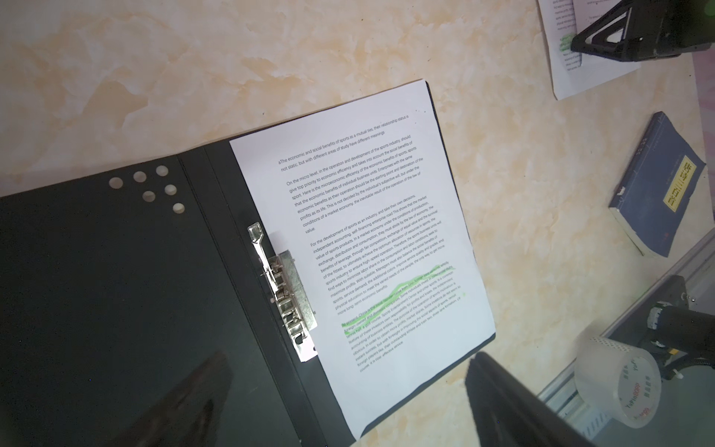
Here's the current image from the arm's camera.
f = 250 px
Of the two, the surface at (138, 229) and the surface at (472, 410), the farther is the surface at (138, 229).
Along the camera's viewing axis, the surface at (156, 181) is 0.198 m out.
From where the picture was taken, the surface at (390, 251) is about 0.267 m away.
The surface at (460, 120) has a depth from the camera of 0.291 m.
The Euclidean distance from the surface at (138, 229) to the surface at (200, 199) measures 0.048 m.
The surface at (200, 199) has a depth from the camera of 0.209 m.
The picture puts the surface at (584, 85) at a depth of 0.355 m.
